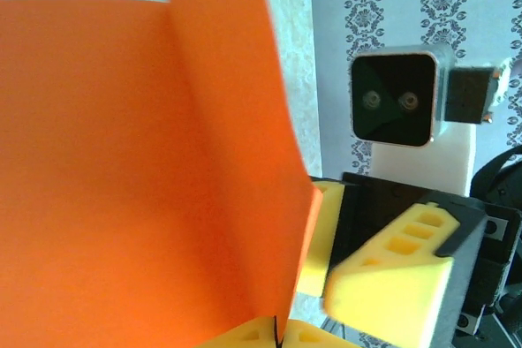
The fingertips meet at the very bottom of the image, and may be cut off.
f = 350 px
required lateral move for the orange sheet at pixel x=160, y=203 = Left.
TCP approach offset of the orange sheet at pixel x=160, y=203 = 8.0cm.
